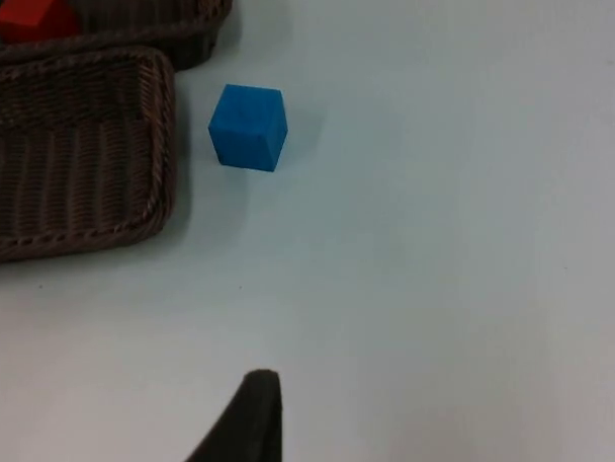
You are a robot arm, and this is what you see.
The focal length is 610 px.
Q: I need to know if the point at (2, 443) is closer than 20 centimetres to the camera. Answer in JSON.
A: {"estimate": false}
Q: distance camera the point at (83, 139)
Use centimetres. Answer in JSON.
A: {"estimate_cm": 55}
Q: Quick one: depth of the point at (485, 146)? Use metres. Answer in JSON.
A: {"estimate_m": 0.52}
